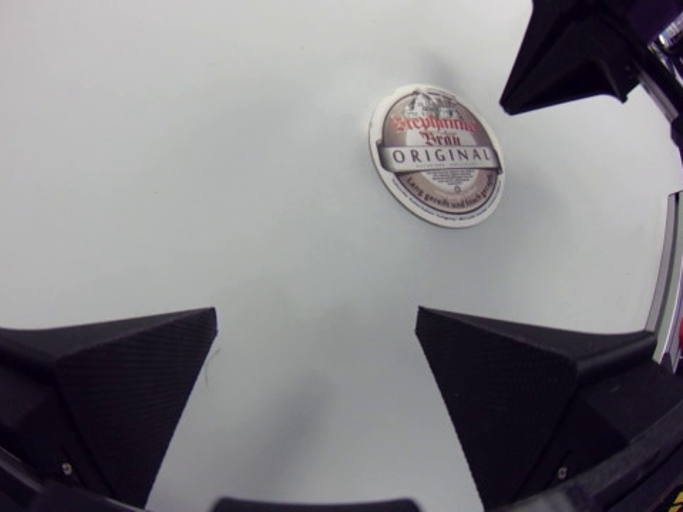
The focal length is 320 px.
Q1. I'd like the distance from the camera to the coaster near (438, 152).
A1. Depth: 7.6 inches.

Q2. I need to know: is the point at (500, 270) nearer the camera than the point at (269, 430) is?
A2. No.

Q3. From this vantage point, how far off is the point at (175, 255)?
A3. Its depth is about 5.9 inches.

Q4. Tell me how far into the scene the point at (271, 363) sits, measured from the camera.
A4. It's roughly 6.1 inches from the lens.

Q5. Would you say the point at (397, 413) lies more than 3 inches from where the camera is?
A5. Yes.

Q6. How far back from the lens is the point at (231, 376)?
A6. It's 5.9 inches away.

